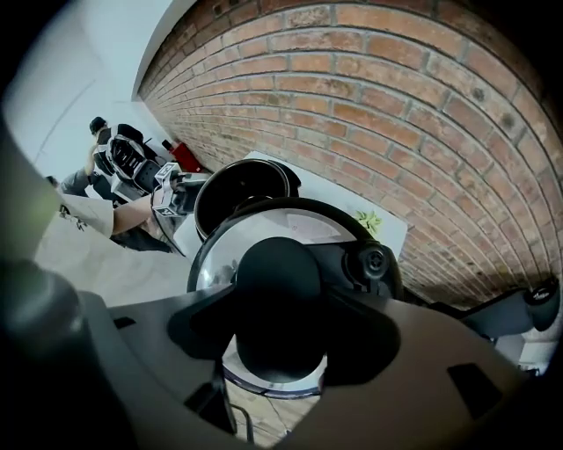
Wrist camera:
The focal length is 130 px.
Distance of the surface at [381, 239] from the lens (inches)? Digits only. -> 15.3
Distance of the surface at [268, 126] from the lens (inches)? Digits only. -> 18.3
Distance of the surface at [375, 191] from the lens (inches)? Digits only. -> 15.9
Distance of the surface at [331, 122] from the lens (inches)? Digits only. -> 12.4
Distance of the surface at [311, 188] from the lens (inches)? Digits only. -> 20.1
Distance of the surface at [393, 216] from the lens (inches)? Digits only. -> 16.2
